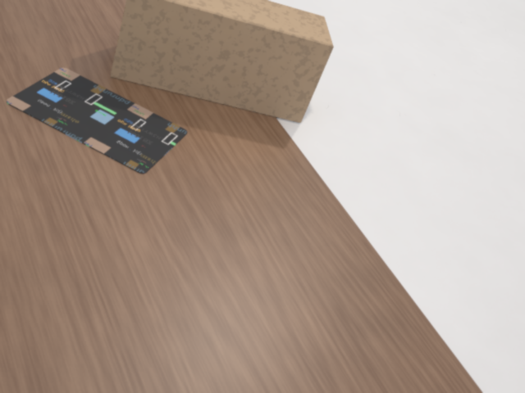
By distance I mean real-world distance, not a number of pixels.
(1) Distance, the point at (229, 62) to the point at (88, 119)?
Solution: 9.3 cm.
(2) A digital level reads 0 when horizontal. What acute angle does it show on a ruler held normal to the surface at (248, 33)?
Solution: 0°.
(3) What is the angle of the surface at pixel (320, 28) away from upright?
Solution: 90°.
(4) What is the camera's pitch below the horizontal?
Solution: 37°.
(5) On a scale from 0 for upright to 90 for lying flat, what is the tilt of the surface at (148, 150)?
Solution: 90°.
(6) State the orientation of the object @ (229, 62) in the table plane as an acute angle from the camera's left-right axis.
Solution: 4°.
